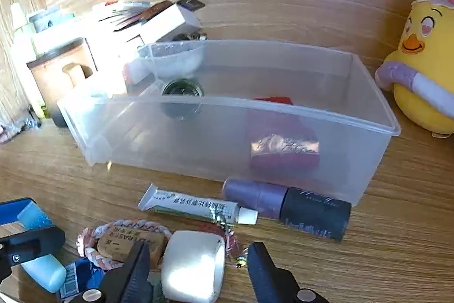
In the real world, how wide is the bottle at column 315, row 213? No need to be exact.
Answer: 2 centimeters wide.
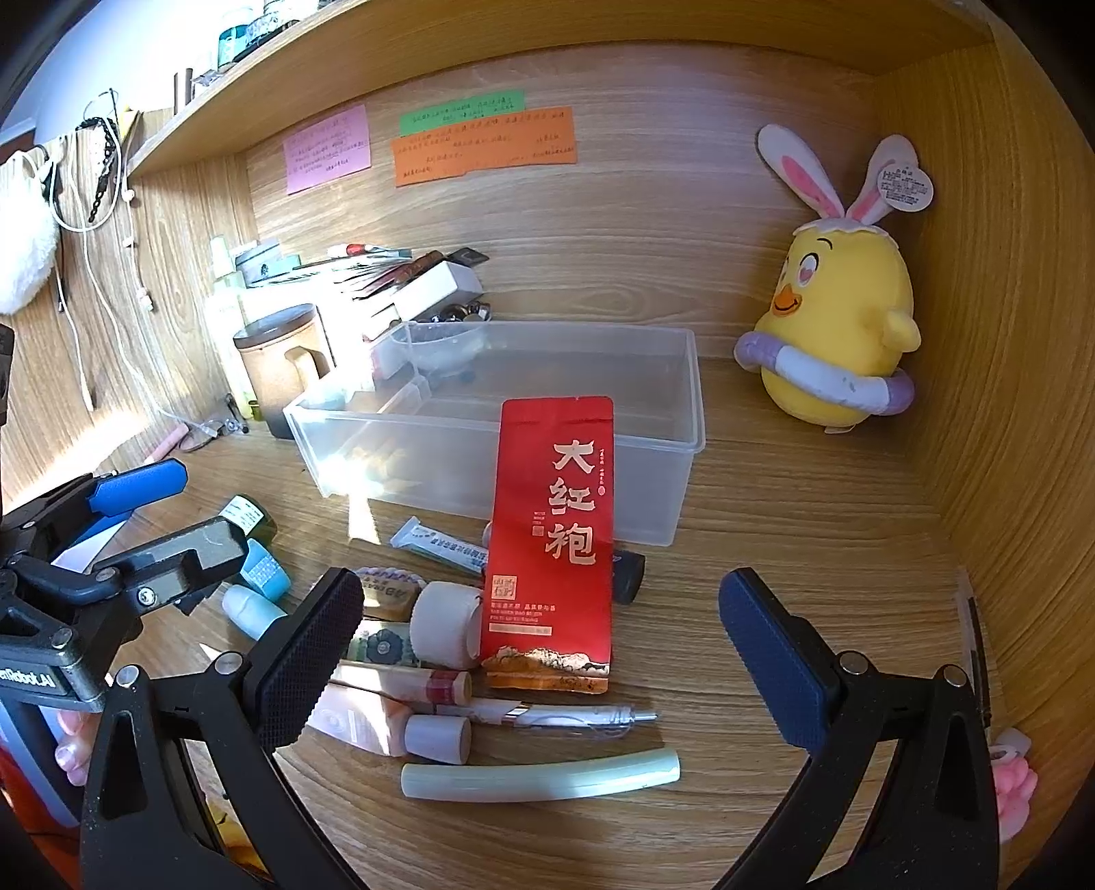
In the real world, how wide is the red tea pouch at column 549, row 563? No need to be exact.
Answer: 5 centimeters wide.
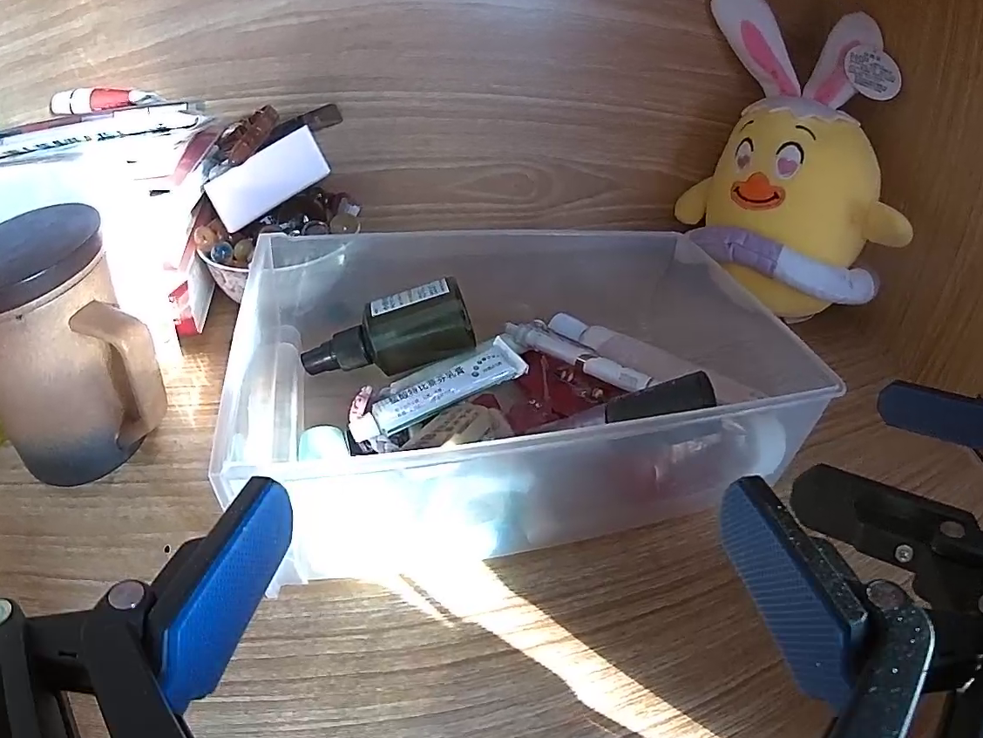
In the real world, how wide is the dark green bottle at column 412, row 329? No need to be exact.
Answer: 4 centimeters wide.
